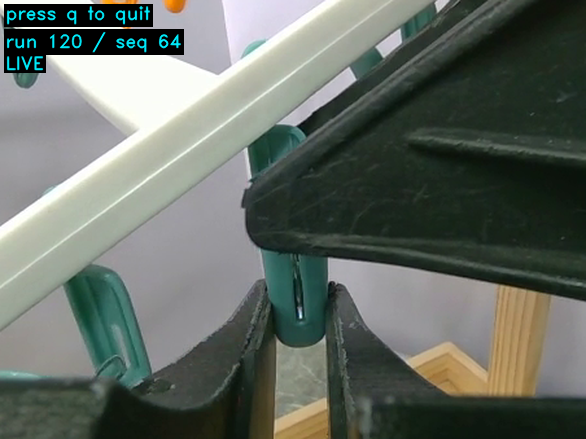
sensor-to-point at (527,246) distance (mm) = 90
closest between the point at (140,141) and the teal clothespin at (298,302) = point at (140,141)
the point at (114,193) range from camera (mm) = 104
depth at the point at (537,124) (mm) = 85
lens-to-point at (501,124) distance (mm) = 86
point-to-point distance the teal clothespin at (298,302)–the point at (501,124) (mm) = 64
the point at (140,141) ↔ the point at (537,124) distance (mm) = 75
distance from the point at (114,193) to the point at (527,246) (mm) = 80
